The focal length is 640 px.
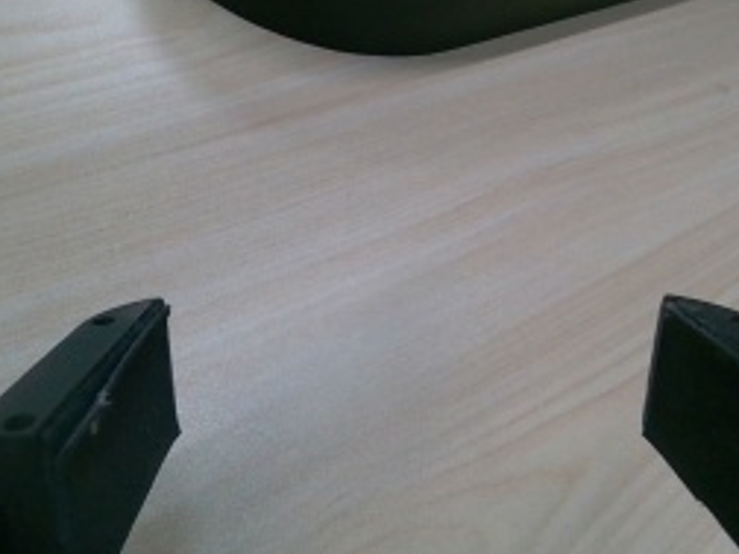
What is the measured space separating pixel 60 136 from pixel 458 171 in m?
0.110

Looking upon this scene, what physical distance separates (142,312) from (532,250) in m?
0.125

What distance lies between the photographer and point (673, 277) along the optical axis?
0.197 meters

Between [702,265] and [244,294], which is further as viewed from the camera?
[702,265]

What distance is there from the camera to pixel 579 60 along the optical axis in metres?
0.238

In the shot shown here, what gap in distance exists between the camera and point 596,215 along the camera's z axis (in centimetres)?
20.1

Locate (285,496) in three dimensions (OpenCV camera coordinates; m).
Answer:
(-0.018, 0.047, 0.133)

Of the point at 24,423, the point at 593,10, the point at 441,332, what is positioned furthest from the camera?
the point at 593,10

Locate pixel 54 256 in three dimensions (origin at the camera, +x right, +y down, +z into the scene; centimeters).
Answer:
(-7.2, -0.5, 14.4)

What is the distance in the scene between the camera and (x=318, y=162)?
0.179m

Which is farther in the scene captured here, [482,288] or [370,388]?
[482,288]

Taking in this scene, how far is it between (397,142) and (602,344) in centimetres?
8.2

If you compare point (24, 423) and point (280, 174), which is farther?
point (280, 174)

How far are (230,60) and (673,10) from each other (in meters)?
0.197

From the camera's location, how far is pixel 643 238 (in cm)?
20.2

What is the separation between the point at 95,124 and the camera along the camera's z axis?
0.538 ft

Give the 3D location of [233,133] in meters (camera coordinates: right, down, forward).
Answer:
(-0.038, -0.039, 0.175)

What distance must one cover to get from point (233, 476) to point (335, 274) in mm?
56

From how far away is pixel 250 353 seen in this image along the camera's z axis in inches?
5.75

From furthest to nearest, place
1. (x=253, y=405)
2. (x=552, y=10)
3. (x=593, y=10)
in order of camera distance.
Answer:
1. (x=593, y=10)
2. (x=552, y=10)
3. (x=253, y=405)

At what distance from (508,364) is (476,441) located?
24mm

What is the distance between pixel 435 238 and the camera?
0.178 m

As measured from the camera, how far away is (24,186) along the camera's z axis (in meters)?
0.150
